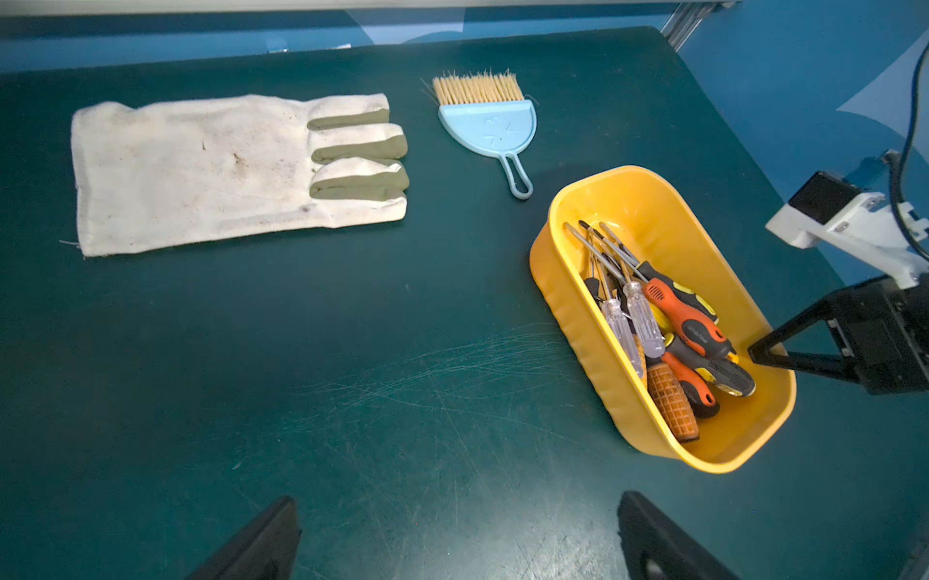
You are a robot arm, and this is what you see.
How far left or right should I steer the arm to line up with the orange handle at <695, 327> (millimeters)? It comes to 211 mm right.
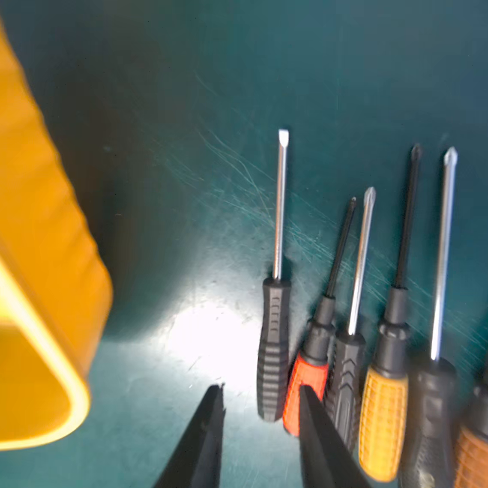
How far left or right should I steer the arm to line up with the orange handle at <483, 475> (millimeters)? It comes to 112 mm right.
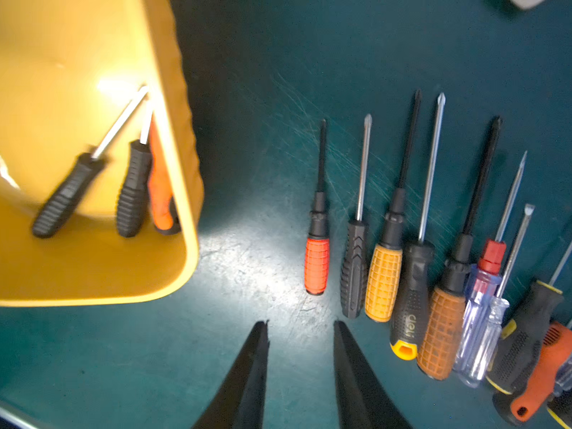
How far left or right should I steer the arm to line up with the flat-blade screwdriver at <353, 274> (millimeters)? It comes to 45 mm right.
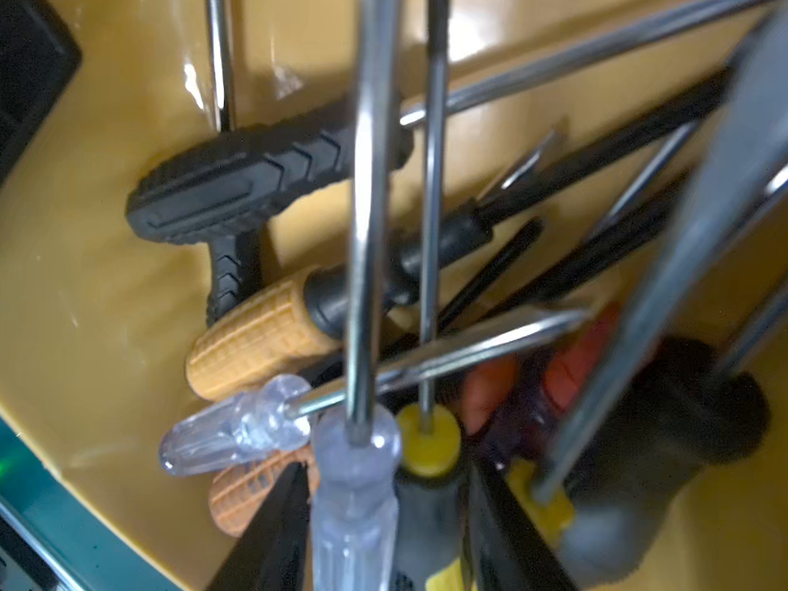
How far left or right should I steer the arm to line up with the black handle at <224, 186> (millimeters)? It comes to 34 mm left.
